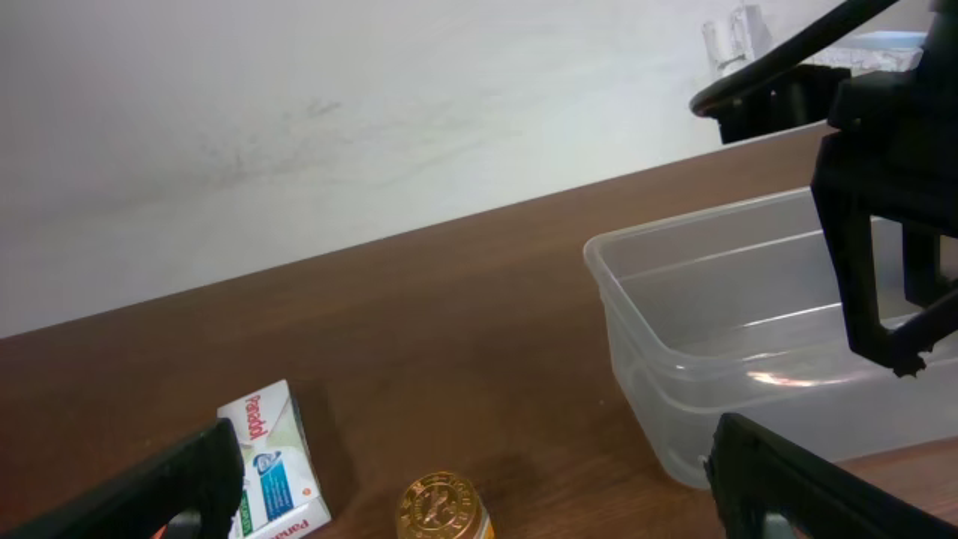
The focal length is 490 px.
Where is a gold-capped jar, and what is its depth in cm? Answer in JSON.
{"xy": [440, 514], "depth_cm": 21.8}
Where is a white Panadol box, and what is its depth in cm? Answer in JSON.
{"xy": [285, 511], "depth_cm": 26.5}
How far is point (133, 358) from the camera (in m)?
0.491
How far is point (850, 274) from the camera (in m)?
0.174
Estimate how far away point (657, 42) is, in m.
0.581
